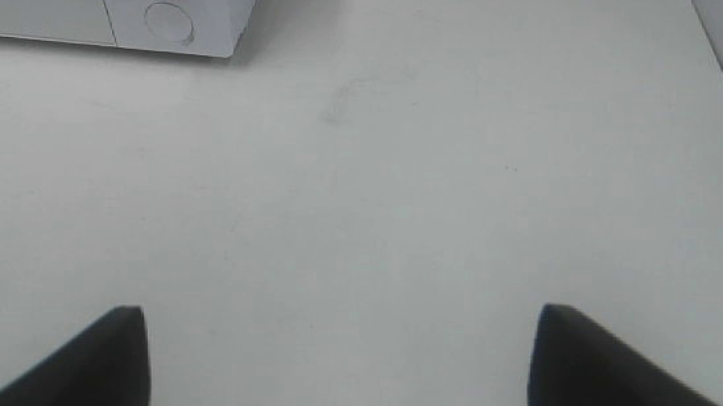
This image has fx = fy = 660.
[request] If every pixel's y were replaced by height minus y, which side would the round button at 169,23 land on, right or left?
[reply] Left
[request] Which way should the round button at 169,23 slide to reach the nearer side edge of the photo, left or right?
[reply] Left
